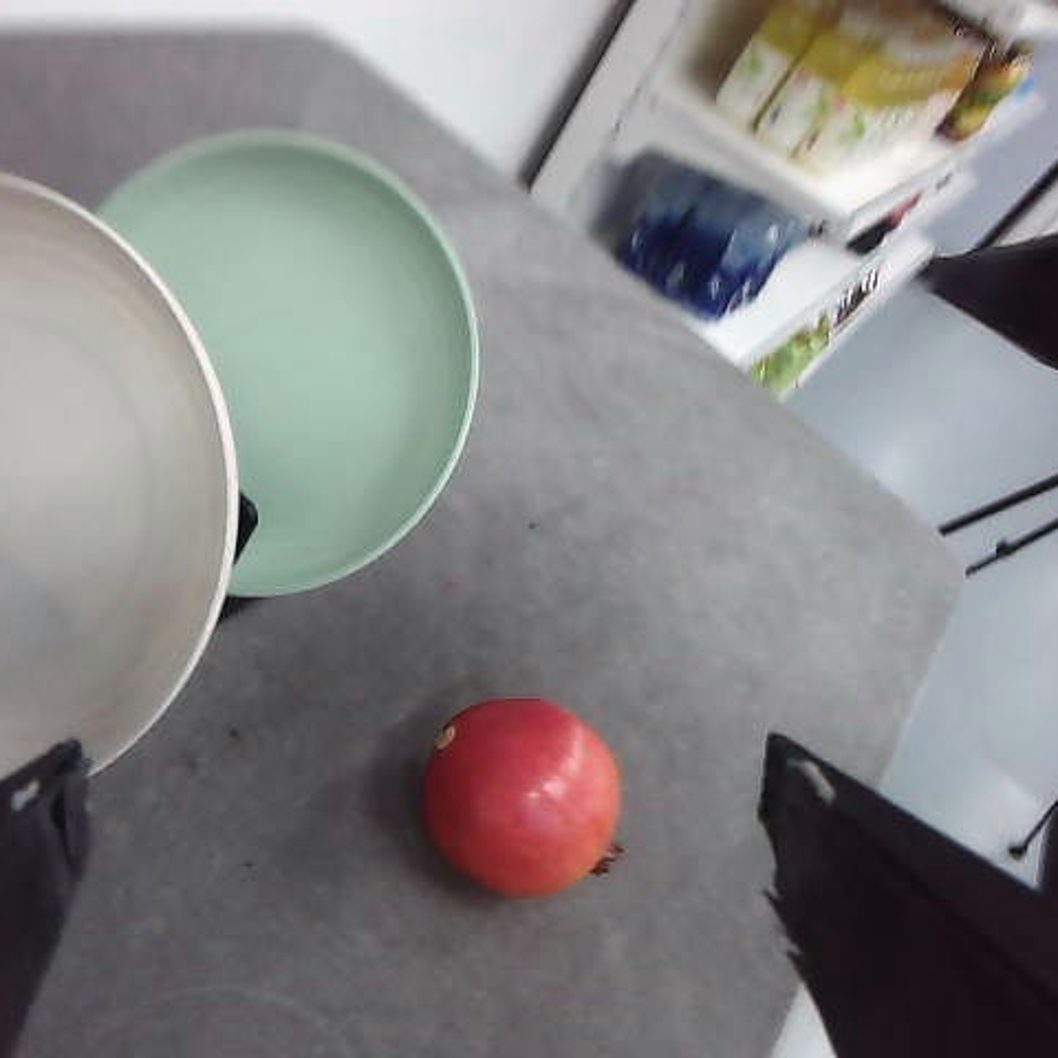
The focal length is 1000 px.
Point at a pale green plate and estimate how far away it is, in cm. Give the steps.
Pixel: (314, 274)
Endpoints: (244, 132), (385, 547)
Apparent span = √((385 − 244)² + (547 − 132)²) = 438 px
Actual span ≈ 19.1 cm
Depth = focal length × actual span ÷ apparent span = 1000 × 19.1 ÷ 438 = 43.6 cm
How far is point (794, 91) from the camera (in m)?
1.356
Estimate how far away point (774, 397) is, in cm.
85.9
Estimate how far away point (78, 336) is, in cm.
34.0
